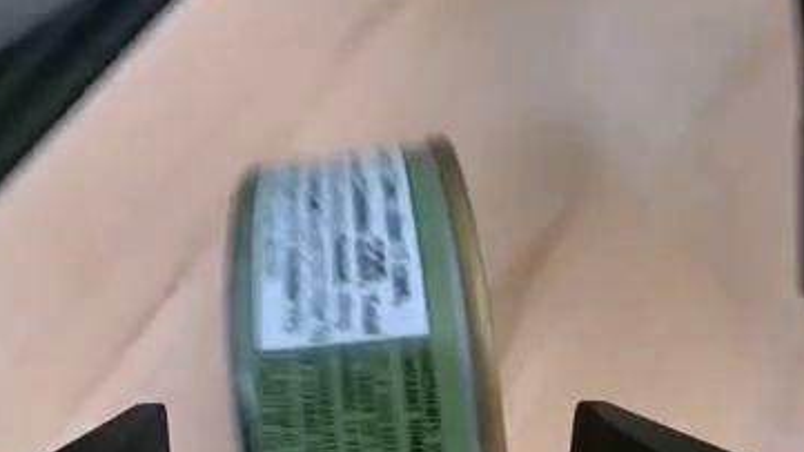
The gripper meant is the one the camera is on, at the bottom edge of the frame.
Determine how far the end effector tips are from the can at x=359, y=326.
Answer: 0.8 in
